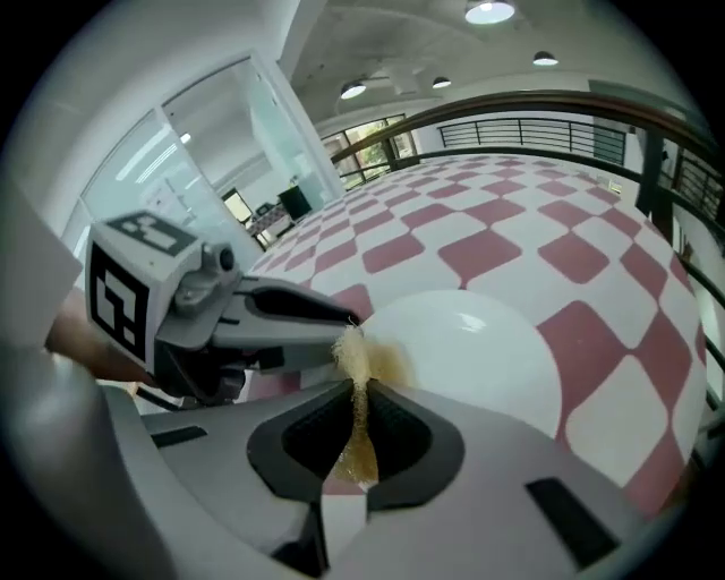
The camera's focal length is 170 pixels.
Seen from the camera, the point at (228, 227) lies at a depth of 1217 millimetres.
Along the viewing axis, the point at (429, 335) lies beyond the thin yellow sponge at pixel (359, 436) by 31 millimetres.
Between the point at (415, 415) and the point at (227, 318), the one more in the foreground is the point at (415, 415).
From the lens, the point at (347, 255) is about 282 millimetres away.
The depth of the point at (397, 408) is 74 millimetres.
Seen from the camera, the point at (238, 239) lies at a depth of 1303 millimetres.
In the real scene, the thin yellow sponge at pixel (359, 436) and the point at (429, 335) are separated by 92 millimetres, point to point.
